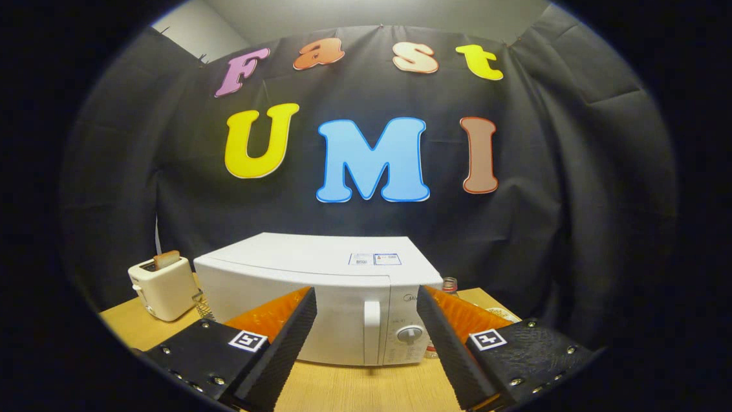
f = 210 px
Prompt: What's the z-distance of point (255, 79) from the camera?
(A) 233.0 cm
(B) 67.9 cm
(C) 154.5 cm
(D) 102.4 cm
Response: B

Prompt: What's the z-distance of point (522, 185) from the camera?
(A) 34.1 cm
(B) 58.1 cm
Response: B

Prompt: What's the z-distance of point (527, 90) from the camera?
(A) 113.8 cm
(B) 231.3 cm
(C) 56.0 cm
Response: C

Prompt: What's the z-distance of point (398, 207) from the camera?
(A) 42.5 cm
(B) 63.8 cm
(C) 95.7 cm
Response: B

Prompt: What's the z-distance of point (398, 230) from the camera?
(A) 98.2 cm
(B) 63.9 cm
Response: B

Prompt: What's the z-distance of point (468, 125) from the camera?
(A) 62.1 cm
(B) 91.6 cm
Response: A

